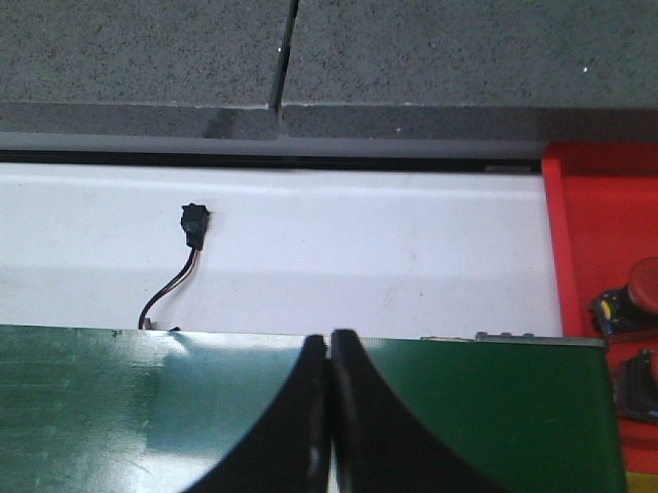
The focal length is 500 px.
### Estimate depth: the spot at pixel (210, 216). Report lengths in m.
Its depth is about 0.451 m.

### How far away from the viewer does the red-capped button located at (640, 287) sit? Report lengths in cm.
Approximately 30.9 cm.

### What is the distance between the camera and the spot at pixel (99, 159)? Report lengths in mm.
The camera is 490 mm from the spot at pixel (99, 159).

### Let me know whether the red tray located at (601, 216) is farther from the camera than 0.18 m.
yep

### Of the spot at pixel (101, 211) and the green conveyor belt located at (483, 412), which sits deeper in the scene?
The spot at pixel (101, 211) lies farther out.

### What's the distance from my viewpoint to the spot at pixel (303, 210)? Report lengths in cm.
Depth: 44.6 cm.

